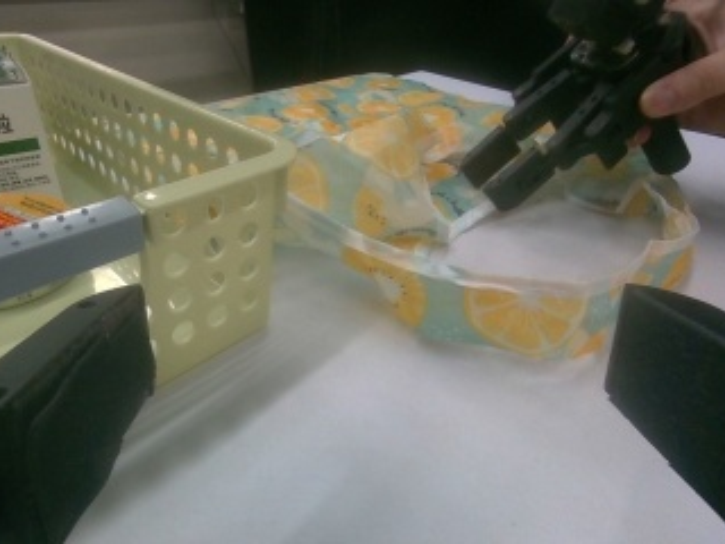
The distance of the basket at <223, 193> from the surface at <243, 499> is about 96 mm.
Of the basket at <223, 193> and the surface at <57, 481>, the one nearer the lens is the surface at <57, 481>.
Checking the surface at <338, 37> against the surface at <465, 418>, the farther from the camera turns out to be the surface at <338, 37>.
